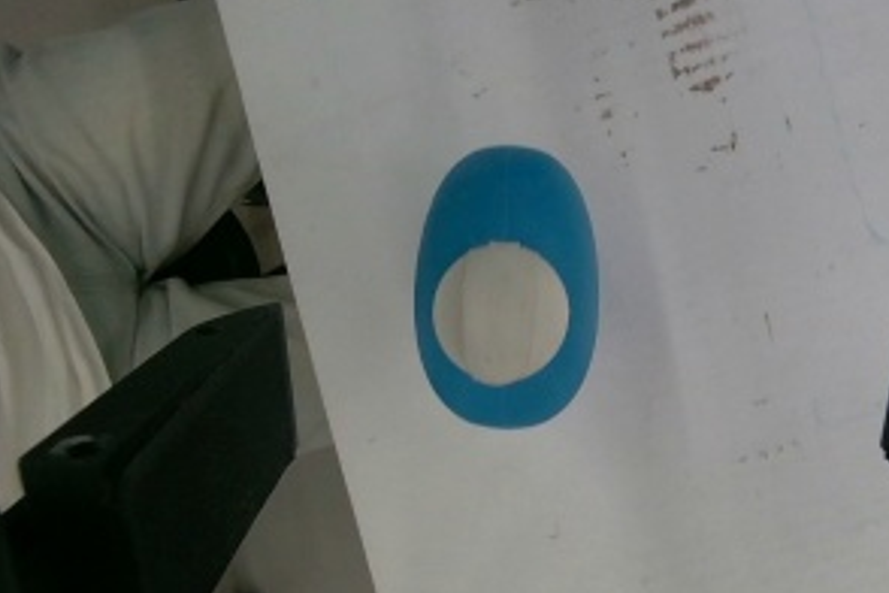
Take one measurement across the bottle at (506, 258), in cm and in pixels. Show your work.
Real size: about 8.3 cm
Endpoints: (506, 146), (506, 428)
Apparent size = 428 - 146 = 282 px
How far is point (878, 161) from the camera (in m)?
0.34
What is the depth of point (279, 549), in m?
1.00
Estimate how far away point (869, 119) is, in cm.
34.3
